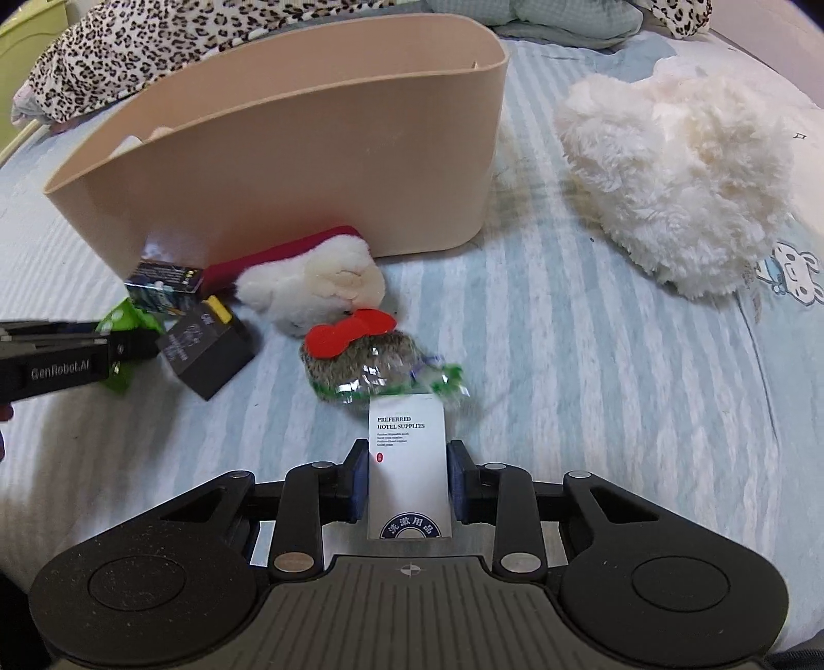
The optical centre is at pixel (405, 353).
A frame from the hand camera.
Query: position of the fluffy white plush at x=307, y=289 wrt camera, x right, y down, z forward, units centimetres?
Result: (-4.4, -3.2, 16.3)
